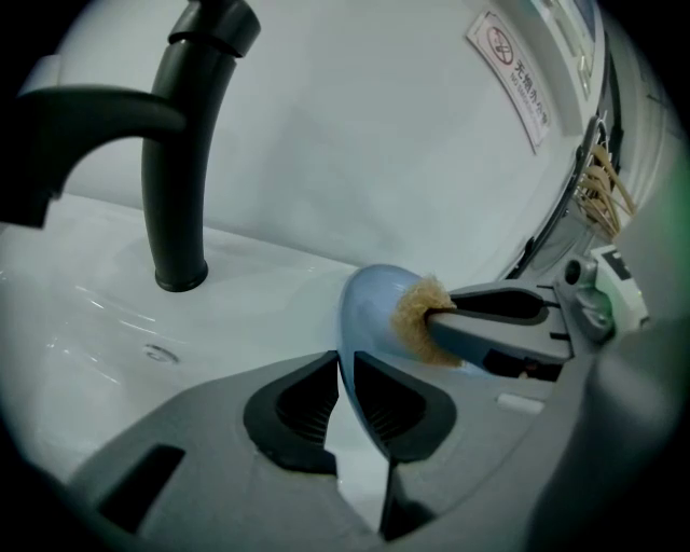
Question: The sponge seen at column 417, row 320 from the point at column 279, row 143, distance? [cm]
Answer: About 21.4 centimeters apart.

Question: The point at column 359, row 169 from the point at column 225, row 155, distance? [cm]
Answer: About 14.5 centimeters apart.

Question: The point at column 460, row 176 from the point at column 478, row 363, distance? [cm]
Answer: About 24.2 centimeters apart.

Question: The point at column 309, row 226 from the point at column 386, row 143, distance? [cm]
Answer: About 13.4 centimeters apart.

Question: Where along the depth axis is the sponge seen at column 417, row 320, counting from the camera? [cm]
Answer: I'd estimate 13.1 centimeters.

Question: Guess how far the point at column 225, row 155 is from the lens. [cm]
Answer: About 12.2 centimeters.

